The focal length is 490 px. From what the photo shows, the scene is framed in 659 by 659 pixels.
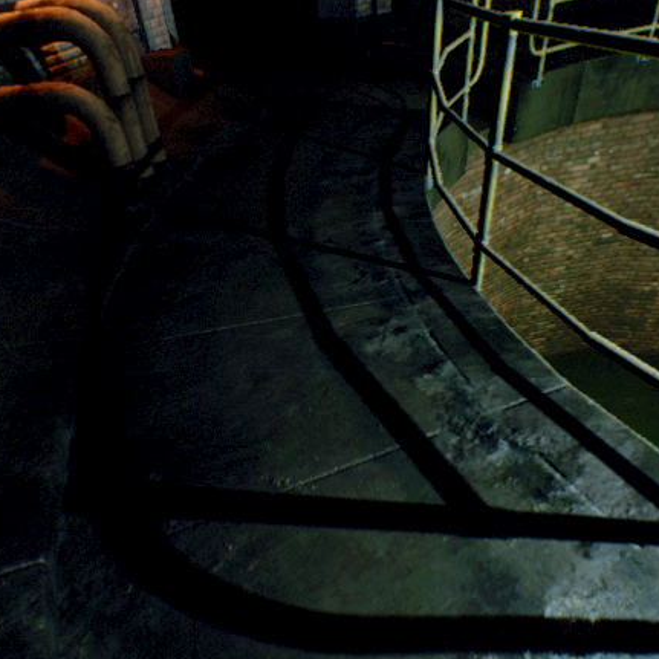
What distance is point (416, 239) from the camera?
300 cm

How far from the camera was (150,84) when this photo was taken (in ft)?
16.7

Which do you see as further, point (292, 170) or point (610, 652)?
point (292, 170)

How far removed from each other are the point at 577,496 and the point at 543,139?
19.6ft

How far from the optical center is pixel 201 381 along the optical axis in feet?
7.17

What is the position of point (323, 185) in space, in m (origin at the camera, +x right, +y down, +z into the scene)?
(-0.06, -1.11, 3.69)

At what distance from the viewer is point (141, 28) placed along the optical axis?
5.01 meters

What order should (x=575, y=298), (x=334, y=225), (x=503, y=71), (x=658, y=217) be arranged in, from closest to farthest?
(x=503, y=71)
(x=334, y=225)
(x=658, y=217)
(x=575, y=298)

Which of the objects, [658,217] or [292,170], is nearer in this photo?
[292,170]

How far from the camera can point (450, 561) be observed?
1578 mm

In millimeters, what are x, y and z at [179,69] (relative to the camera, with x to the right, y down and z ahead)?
(-1645, -2850, 4975)

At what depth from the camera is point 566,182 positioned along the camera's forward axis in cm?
705

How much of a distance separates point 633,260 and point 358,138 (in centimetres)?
579

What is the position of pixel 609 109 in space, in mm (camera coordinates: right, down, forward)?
(3339, -2700, 6178)

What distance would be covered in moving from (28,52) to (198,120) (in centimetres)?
163

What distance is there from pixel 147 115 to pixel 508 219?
200 inches

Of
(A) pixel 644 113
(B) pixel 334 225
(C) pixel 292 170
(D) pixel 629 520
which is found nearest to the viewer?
(D) pixel 629 520

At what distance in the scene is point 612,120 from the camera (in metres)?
6.59

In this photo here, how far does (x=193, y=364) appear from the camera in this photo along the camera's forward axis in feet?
7.45

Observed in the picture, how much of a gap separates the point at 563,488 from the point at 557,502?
0.20 feet

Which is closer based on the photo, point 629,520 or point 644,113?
point 629,520

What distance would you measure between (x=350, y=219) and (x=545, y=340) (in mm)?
6821

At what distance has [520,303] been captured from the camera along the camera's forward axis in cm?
834
